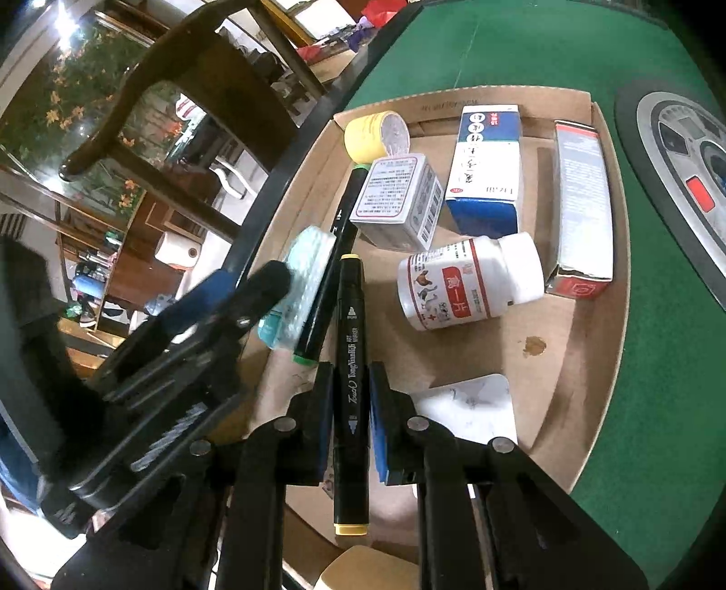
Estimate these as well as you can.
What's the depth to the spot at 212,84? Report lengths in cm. Depth: 26.7 cm.
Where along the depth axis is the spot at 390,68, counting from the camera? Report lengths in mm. Estimated at 253 mm.
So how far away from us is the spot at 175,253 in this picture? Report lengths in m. The depth is 2.040 m.
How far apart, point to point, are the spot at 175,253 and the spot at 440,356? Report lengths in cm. Roughly 247.2 cm.
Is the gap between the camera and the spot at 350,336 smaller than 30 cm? yes
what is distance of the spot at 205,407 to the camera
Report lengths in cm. Roughly 7.5 cm.
